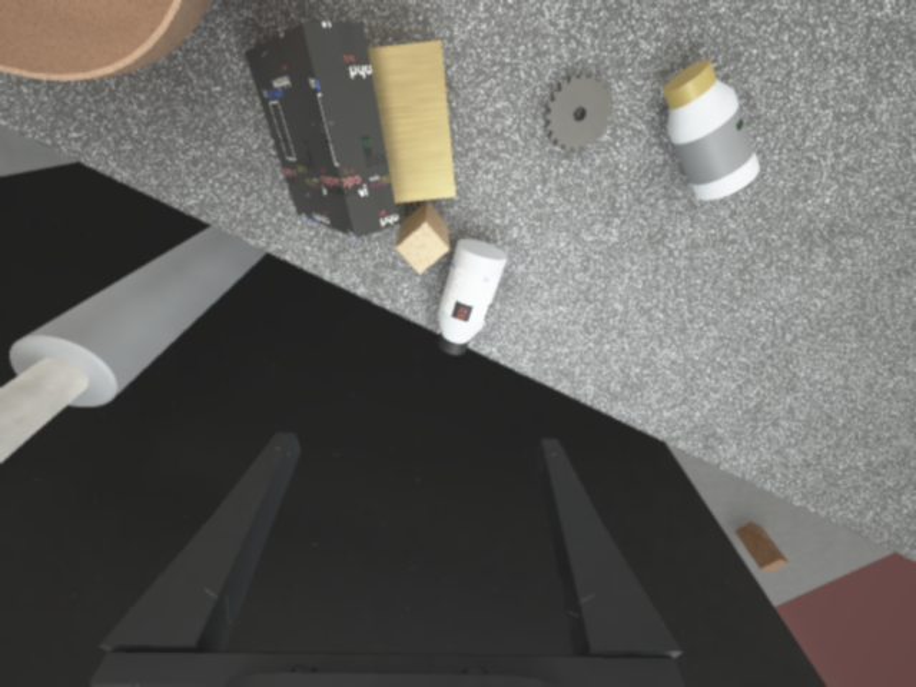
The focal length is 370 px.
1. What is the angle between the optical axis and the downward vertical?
34 degrees.
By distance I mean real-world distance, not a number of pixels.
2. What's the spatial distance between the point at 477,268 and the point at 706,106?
0.190 m.
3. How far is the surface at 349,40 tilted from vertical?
52 degrees.
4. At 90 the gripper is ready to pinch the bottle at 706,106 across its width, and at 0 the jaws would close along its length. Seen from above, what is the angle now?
48 degrees.
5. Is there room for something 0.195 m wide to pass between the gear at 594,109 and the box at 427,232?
Nope.
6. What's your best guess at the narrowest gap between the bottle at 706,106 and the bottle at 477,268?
0.149 m.
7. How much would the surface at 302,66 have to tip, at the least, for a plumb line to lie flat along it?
38 degrees.
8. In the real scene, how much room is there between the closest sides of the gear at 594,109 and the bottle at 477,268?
0.090 m.
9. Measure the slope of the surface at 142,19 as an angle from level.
0 degrees.
